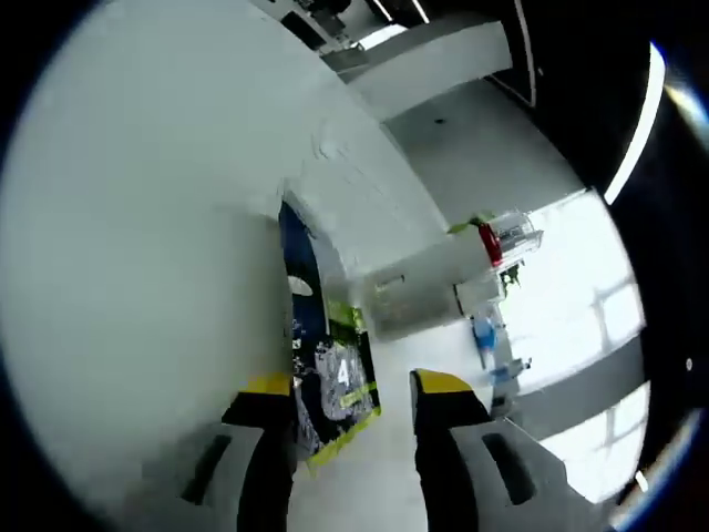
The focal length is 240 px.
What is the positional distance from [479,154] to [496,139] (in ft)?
1.260

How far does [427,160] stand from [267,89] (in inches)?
117.21

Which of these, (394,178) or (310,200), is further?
(394,178)

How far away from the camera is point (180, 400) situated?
0.068 metres

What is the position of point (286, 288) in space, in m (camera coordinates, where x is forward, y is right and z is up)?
(0.151, -0.048, -0.015)

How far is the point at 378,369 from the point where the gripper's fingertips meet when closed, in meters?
0.095

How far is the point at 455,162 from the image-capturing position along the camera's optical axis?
2.558 metres

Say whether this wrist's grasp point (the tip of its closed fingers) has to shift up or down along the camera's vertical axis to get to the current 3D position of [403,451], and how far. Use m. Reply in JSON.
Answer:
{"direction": "down", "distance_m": 0.139}

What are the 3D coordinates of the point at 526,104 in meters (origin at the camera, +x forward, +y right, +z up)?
(2.109, 2.428, 2.324)

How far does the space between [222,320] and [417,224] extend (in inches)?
21.58

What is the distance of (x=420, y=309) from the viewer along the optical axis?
18.9cm

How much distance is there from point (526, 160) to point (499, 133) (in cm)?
54.0

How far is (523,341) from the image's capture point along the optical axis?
1841 mm

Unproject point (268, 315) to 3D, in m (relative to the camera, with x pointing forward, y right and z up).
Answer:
(0.131, -0.053, -0.029)

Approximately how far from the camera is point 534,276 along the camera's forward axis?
6.256 feet

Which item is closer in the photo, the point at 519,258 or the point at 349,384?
the point at 349,384

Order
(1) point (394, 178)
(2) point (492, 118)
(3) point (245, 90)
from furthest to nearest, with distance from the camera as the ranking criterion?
(2) point (492, 118) > (1) point (394, 178) > (3) point (245, 90)

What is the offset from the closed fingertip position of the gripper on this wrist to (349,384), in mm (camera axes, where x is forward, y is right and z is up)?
(24, -4, -31)

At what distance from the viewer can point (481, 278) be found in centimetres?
16.9

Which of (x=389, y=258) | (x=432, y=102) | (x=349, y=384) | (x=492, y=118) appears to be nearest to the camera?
(x=349, y=384)

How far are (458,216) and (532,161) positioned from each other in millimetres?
1264

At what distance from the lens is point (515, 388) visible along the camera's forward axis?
174.8 centimetres

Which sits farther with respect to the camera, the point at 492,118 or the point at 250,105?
the point at 492,118

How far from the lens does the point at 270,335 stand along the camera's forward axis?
0.126m

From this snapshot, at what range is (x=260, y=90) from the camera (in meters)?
0.199

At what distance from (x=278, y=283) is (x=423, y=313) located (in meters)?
0.118

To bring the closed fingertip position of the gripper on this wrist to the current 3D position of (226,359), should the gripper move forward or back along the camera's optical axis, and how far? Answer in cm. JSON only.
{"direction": "back", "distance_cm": 2.7}
